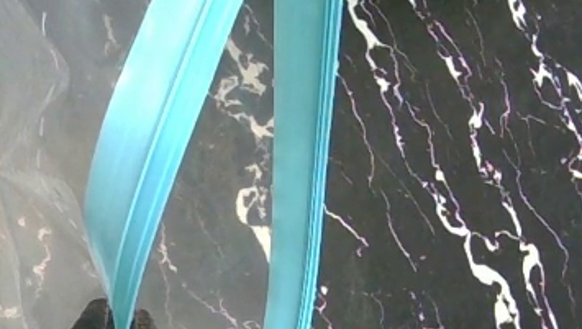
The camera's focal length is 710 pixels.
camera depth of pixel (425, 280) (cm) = 45.1
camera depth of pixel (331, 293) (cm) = 40.6
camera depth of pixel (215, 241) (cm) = 37.1
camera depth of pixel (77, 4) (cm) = 35.0
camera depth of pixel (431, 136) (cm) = 48.4
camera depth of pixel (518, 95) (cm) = 54.5
